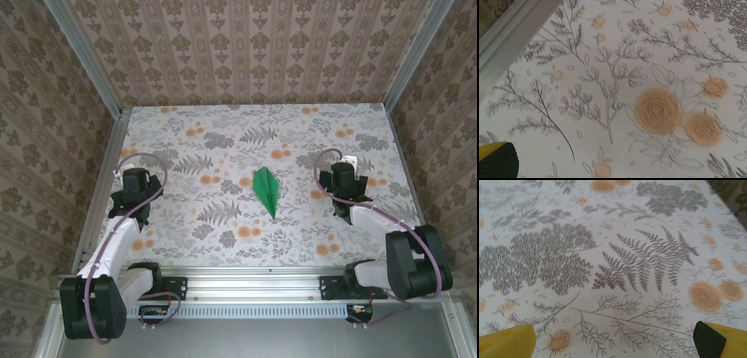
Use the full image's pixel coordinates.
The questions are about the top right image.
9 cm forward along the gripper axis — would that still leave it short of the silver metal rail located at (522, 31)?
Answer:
Yes.
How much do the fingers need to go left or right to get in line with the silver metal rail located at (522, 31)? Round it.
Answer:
12 cm left.
